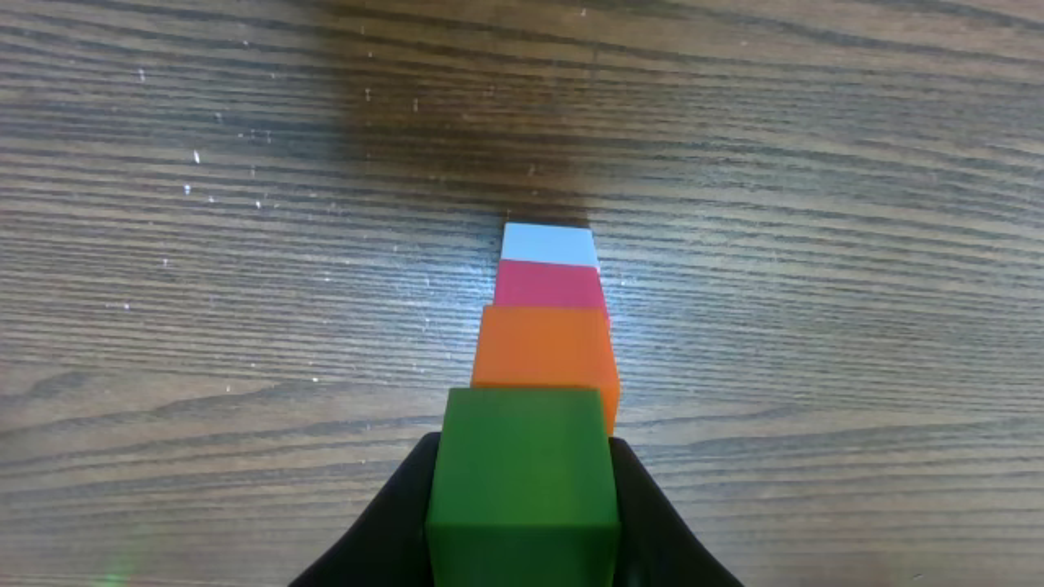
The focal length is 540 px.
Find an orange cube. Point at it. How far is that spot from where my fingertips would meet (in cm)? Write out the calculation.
Where the fingertips would meet: at (521, 463), depth ≈ 9.9 cm
Orange cube: at (545, 344), depth ≈ 10.1 cm
Forward = object depth - fingertip depth = 10.1 - 9.9 = 0.2 cm
Right of the fingertips ≈ 0.5 cm
Down from the fingertips ≈ -2.2 cm
Distance = √(forward² + right² + down²) = √(0.2² + 0.5² + (-2.2)²) = 2.3 cm
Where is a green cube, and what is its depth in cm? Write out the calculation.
Pixel: (524, 522)
Opposite edges: (433, 487), (614, 487)
Size in pixels = 614 - 433 = 181 px
Real size ≈ 2.5 cm
Distance = focal length · real size / size in pixels = 540 · 2.5 / 181 = 7.5 cm
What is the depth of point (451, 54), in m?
0.137
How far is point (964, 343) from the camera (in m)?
0.178
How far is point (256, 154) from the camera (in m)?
0.150
